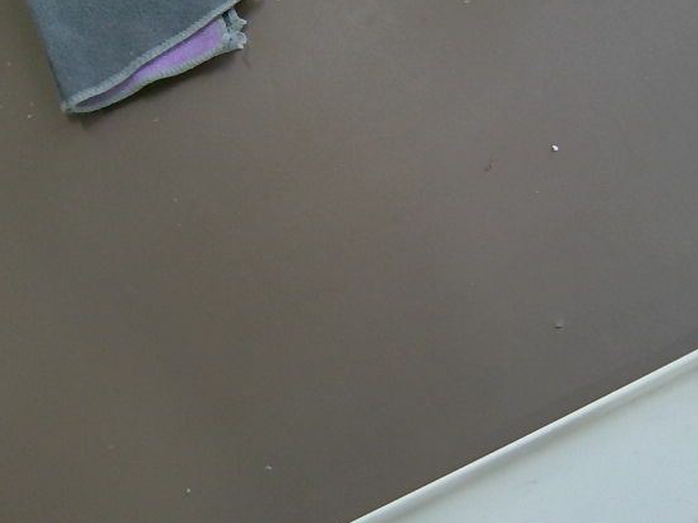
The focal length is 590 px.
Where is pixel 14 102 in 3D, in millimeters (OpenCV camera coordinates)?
(-214, -102, 386)

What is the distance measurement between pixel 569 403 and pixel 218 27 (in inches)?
11.61

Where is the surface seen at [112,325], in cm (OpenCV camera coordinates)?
(-13.8, 3.8, 34.9)

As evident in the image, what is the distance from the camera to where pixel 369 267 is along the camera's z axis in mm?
331

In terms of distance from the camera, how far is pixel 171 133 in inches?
14.35

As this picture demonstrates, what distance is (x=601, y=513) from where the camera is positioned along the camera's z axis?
0.288m

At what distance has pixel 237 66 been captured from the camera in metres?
0.365

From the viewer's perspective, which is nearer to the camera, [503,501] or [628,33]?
[503,501]

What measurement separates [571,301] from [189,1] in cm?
28.6

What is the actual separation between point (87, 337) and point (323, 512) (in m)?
0.170

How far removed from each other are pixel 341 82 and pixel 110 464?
0.257 metres

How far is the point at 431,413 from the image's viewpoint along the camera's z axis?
31.2cm

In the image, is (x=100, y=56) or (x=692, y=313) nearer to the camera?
(x=692, y=313)

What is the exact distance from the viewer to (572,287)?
0.311 meters

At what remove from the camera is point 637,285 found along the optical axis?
306 millimetres

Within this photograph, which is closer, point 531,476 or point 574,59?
point 531,476

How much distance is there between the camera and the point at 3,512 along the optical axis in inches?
13.36

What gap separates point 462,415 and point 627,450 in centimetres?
8.3

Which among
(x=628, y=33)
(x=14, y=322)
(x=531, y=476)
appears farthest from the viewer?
(x=14, y=322)

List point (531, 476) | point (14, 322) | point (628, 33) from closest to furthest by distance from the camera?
point (531, 476) → point (628, 33) → point (14, 322)

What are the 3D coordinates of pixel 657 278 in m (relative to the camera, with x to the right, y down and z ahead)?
(0.162, 0.009, 0.305)

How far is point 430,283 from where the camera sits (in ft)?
1.062

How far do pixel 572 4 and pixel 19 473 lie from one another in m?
0.417
